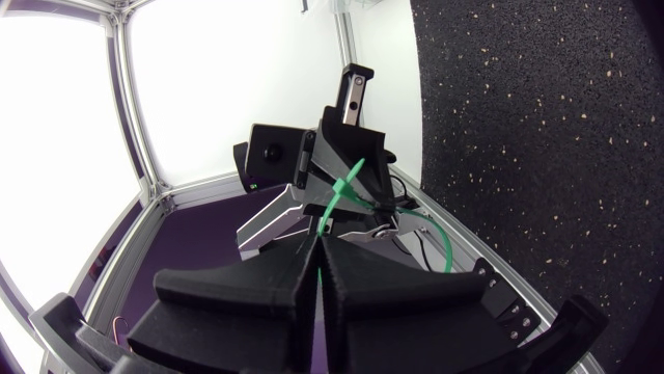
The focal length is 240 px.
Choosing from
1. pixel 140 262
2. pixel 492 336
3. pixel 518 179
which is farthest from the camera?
pixel 140 262

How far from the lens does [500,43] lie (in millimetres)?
194

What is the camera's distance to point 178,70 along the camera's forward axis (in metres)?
0.608

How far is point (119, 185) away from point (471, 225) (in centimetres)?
89.8

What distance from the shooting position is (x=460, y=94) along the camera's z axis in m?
0.304

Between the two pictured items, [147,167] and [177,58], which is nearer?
[177,58]

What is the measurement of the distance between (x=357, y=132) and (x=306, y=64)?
25.13 inches

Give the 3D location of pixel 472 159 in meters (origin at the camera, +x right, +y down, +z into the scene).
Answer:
(0.235, -0.025, 0.315)

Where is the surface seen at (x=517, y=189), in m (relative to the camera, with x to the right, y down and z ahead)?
(0.258, 0.019, 0.233)

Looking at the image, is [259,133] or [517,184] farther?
[517,184]

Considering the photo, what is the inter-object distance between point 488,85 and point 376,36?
14.75 inches

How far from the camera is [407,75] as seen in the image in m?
0.449

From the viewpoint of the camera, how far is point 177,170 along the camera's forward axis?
2.406 feet

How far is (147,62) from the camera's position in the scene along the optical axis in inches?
22.15

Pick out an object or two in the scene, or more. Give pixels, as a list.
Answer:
- tie (340, 192)

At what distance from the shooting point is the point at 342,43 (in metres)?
0.665

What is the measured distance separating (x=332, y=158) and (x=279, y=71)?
2.160 ft

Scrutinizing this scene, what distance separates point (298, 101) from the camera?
2.449 feet
